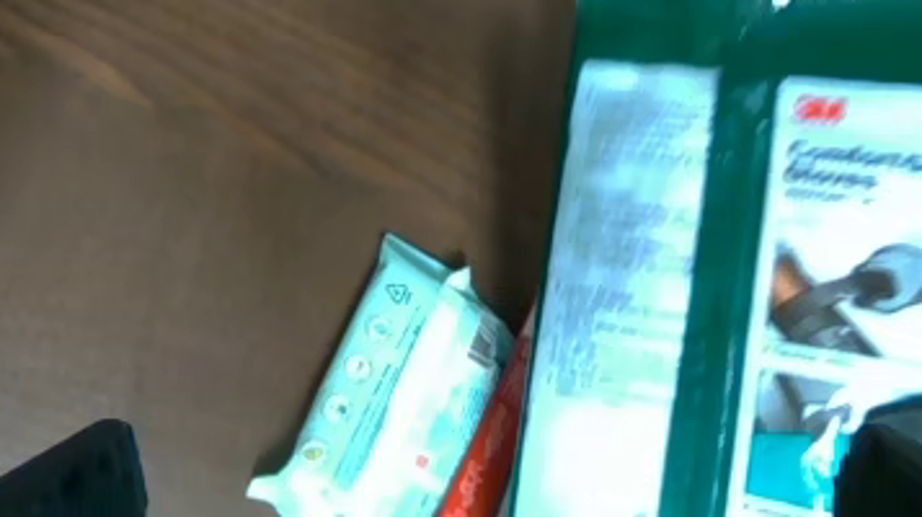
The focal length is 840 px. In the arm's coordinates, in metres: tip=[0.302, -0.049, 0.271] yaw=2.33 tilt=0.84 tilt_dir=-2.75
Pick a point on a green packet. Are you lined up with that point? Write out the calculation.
Green packet: pixel (768, 264)
Where the gripper would land if lowered straight down: (225, 444)
Gap right in the image ~ 0.143 m
Gap up in the image ~ 0.056 m
Image right, in the arm's axes = (cos(yaw), sin(yaw)) = (cos(2.33), sin(2.33)) = (-0.688, 0.725)
Image up, in the arm's axes = (-sin(yaw), cos(yaw)) = (-0.725, -0.688)
Move = gap right * image right + gap up * image up = 0.143 * (-0.688, 0.725) + 0.056 * (-0.725, -0.688) = (-0.139, 0.065) m
New position = tip + move = (0.302, -0.049) + (-0.139, 0.065) = (0.163, 0.016) m
Length of the move = sqrt((-0.139)**2 + 0.065**2) = 0.153 m
Lined up (within 0.02 m)? 0.153 >= 0.02, so no
